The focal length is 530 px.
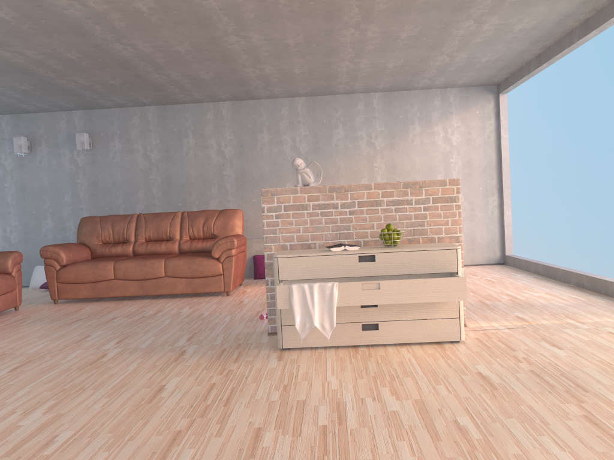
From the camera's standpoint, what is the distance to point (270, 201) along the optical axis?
3.80 meters

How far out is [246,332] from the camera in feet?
13.1

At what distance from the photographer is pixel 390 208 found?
12.4 ft

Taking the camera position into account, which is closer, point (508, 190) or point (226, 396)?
point (226, 396)

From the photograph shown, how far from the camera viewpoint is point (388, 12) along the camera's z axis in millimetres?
4345

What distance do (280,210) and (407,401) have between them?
1.79m

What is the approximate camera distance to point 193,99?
717cm

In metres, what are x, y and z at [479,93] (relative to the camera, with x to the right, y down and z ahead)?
(2.37, -1.88, 7.30)

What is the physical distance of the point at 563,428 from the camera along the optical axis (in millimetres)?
2031

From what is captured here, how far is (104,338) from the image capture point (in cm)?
403

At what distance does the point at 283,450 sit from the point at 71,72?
499 centimetres

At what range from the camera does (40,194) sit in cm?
757

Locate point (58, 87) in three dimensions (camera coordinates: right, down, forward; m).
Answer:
(-2.88, -1.66, 6.17)

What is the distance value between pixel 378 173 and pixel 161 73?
3.16 meters

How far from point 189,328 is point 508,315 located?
2.48m

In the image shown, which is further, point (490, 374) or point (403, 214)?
point (403, 214)

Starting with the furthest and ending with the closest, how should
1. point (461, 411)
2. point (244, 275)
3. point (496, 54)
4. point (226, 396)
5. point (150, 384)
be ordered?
point (244, 275)
point (496, 54)
point (150, 384)
point (226, 396)
point (461, 411)

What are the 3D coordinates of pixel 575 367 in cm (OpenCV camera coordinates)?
(139, 71, 275)

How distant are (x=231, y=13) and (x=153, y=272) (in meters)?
2.89

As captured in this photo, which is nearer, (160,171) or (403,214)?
(403,214)

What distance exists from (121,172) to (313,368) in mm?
5507

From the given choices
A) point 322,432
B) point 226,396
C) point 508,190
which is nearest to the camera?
point 322,432

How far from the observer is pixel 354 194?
3.78 meters
